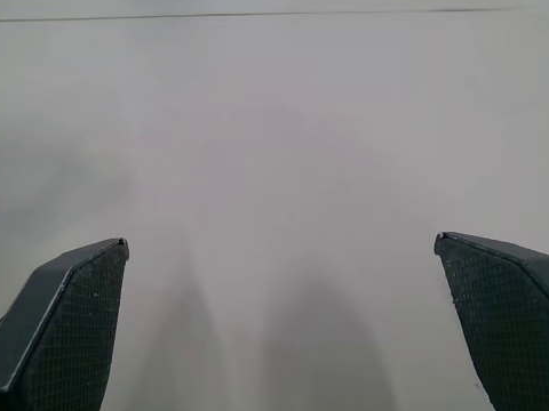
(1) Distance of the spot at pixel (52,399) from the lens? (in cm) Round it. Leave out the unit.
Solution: 6
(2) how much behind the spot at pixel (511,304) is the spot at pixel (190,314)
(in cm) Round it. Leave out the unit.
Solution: 5
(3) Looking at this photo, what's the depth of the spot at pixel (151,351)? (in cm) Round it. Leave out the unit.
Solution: 11
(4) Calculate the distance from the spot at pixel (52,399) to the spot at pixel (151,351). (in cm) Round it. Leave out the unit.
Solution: 6
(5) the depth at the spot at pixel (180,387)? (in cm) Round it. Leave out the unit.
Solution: 11
